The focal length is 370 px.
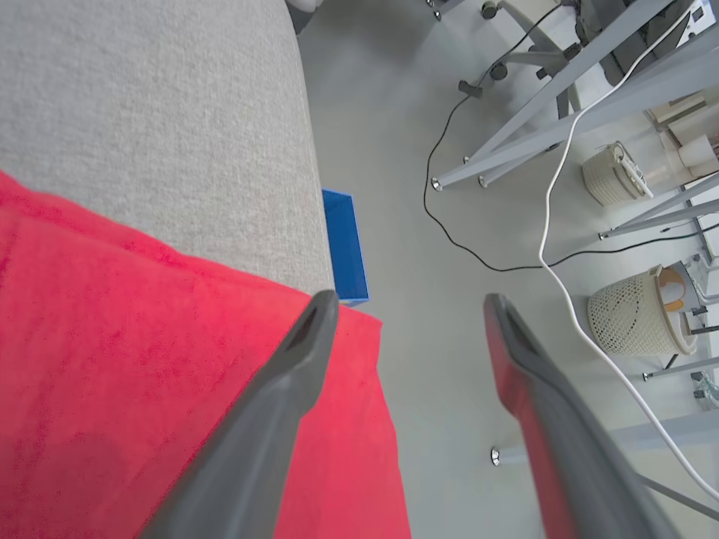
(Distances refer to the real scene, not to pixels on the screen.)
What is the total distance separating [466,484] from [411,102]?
112.7cm

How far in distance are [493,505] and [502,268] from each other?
712 mm

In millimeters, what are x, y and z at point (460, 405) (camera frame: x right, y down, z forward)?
(247, 331, 876)

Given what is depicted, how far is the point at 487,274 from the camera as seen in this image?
1172 millimetres

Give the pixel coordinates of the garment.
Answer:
[67,337]

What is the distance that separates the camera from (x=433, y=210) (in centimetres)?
111.4

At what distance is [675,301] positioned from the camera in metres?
1.205

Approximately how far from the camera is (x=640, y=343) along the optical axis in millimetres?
1281

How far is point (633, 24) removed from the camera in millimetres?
612

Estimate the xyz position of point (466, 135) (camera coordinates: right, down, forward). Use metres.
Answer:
(0.405, -0.508, 1.360)

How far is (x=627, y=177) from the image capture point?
5.630ft

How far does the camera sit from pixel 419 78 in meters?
1.297

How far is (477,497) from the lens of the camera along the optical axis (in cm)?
80.9
